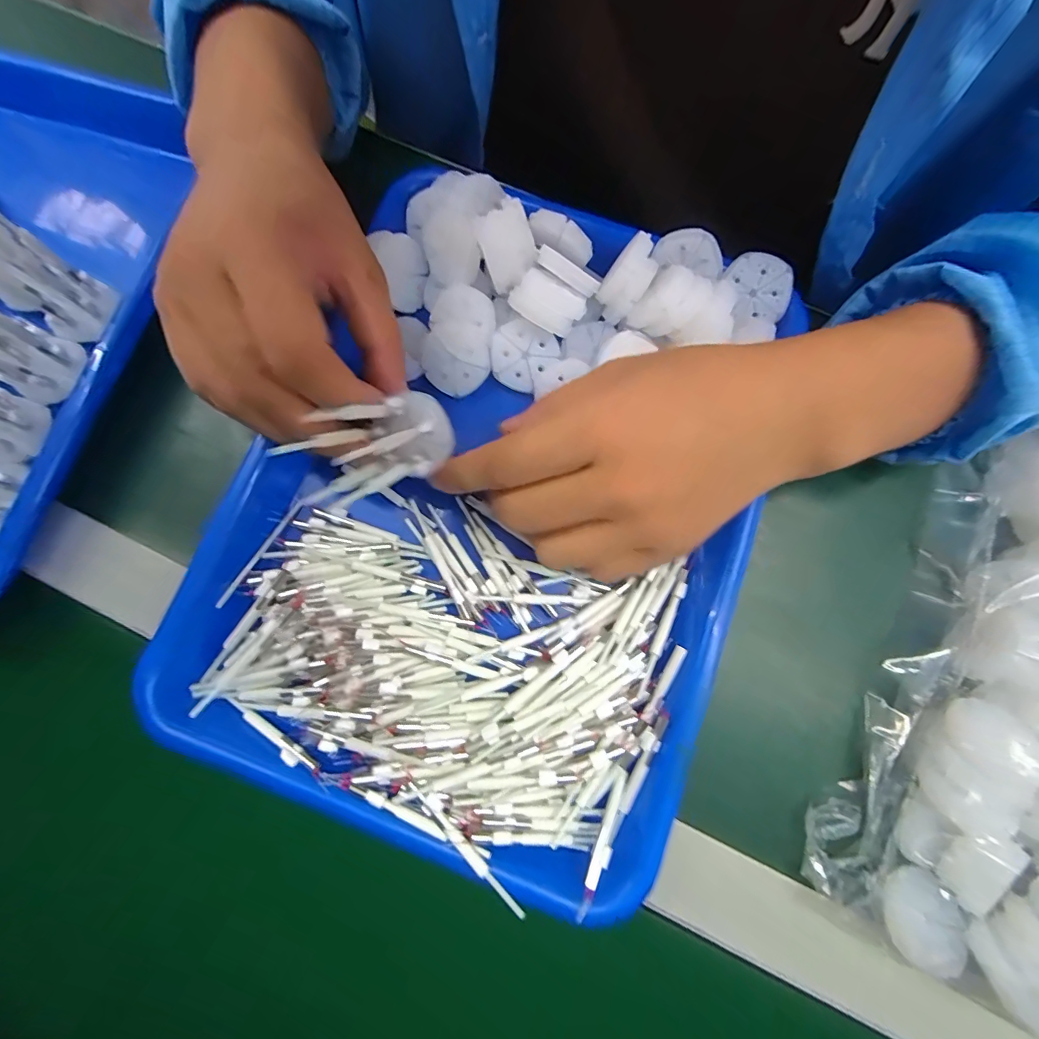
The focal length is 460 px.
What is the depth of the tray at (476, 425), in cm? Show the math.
Edges: (630, 226), (365, 830)
True size ≈ 33.5 cm
Size in the image = √((630 − 365)² + (830 − 226)²) = 660 px
Depth = focal length × true size ÷ size in the image = 460 × 33.5 ÷ 660 = 23.3 cm
